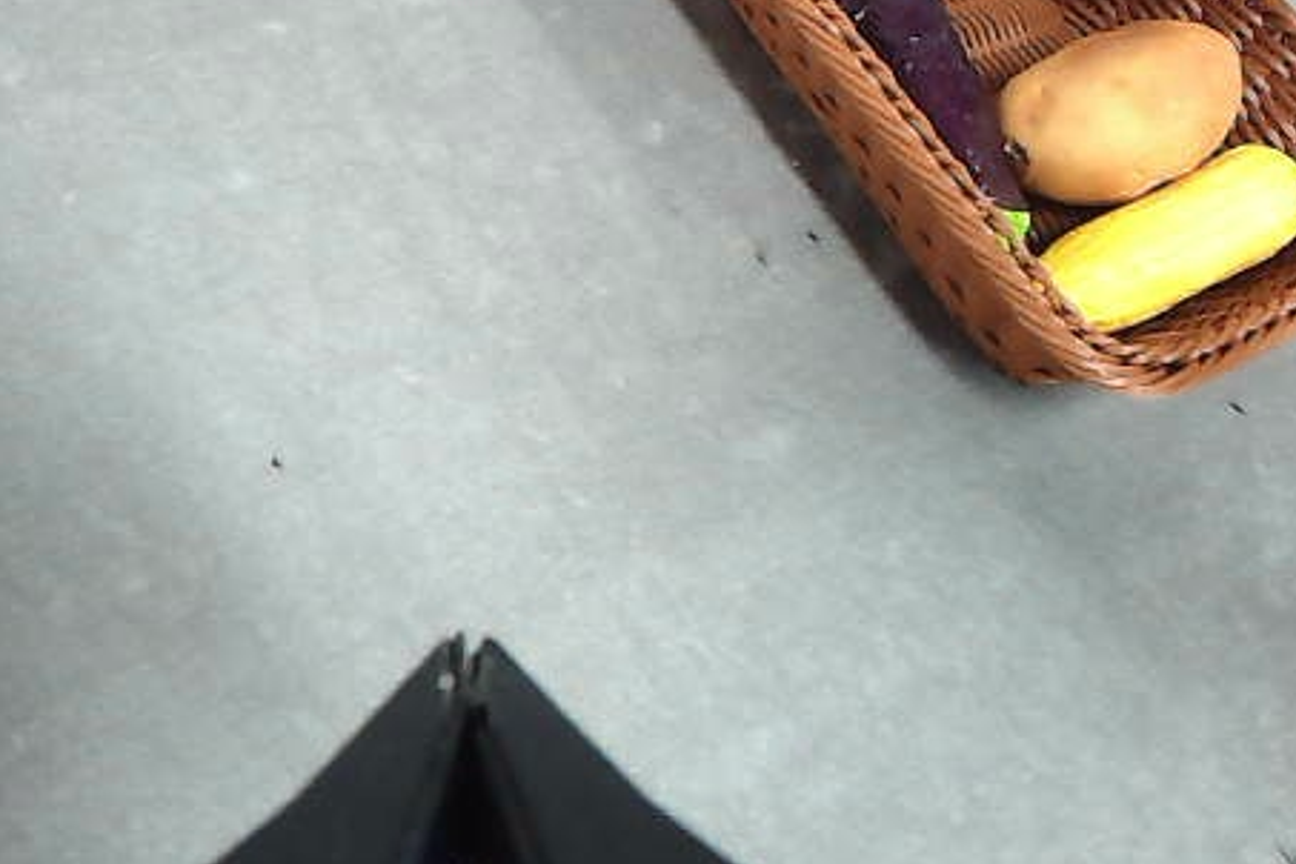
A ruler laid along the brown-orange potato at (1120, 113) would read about 81mm.
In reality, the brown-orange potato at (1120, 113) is 57mm wide.
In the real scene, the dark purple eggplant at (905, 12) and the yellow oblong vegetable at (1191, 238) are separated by 122mm, point to point.
